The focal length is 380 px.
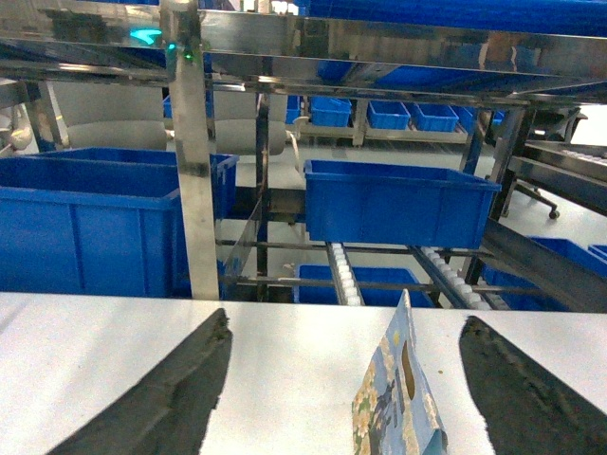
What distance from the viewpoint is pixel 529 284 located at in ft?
2.945

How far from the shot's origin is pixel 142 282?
0.576 meters

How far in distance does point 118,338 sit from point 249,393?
181 millimetres

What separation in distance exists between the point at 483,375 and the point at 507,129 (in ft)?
3.824

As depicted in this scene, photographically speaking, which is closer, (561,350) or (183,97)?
(183,97)

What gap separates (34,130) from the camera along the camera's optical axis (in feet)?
3.627

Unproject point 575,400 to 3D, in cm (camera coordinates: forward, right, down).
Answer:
(7.0, 4.9, 3.1)

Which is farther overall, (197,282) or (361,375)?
(197,282)

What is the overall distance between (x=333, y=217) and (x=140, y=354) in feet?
1.862

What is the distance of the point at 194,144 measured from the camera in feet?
1.374

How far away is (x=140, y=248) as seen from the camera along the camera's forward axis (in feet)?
1.826

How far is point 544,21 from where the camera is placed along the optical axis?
0.376 m

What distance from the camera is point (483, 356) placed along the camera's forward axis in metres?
0.087

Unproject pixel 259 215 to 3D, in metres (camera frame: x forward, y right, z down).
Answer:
(1.092, -0.146, -0.057)

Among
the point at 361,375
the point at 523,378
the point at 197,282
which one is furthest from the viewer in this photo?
the point at 197,282

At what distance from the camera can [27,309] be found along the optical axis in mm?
483

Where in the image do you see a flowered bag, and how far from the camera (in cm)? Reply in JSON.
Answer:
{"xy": [398, 403], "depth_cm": 27.8}

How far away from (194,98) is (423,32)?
0.780ft
